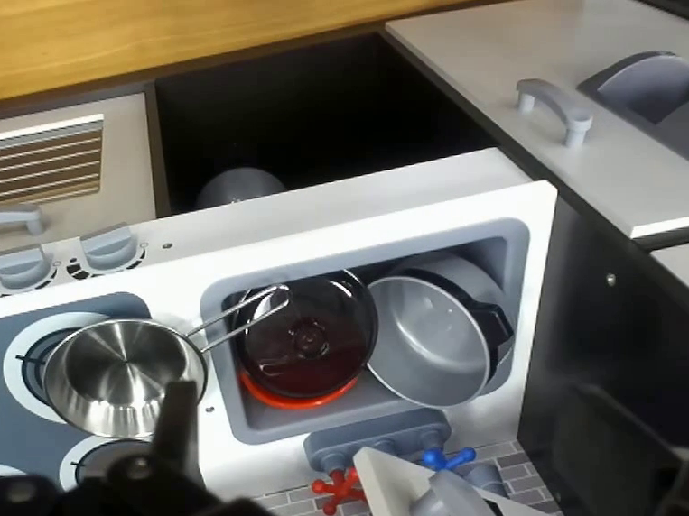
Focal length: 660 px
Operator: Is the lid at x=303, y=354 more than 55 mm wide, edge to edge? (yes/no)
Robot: Yes
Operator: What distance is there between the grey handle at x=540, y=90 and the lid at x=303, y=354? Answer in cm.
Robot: 29.4 cm
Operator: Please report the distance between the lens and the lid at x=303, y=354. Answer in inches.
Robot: 21.4 in
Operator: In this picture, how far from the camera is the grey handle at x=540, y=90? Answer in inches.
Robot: 21.6 in
